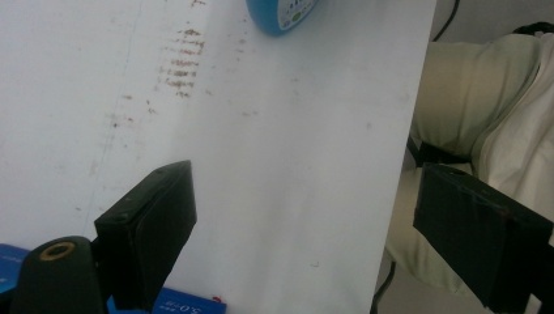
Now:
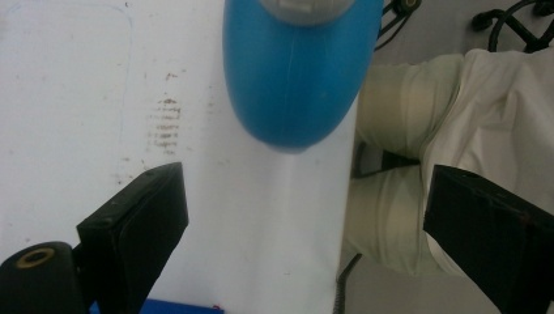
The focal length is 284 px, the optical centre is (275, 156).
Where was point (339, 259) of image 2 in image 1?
[382, 255]
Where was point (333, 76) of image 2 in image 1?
moved
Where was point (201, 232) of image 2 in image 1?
[210, 199]
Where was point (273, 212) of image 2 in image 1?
[306, 184]
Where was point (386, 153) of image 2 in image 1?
[425, 147]
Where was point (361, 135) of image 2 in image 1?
hidden
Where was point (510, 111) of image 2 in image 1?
out of view
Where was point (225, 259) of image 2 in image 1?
[236, 238]
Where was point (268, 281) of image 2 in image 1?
[288, 273]
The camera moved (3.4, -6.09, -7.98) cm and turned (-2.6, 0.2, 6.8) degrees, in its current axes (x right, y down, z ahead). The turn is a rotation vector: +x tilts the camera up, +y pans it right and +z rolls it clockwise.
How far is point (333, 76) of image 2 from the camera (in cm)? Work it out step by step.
In image 1: it moved, so can't triangulate
Depth by eye ≈ 8.4 cm
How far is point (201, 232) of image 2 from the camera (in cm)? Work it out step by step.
In image 1: (210, 199)
Lens distortion: small
Corrected for the turn = (210, 199) rotated by (2.6, -0.2, -6.8) degrees = (214, 193)
Shift in y = 193 - 232 = -39 px
Pixels from centre = 193 - 156 = 37 px
Depth = (focal length · move down - pixels from centre · move ahead) / shift = (284 · (-6.09) - 37 · (-7.98)) / (-39) = (-1729.56 - (-295.26)) / (-39) = -1434.3 / (-39) = 36.8 cm
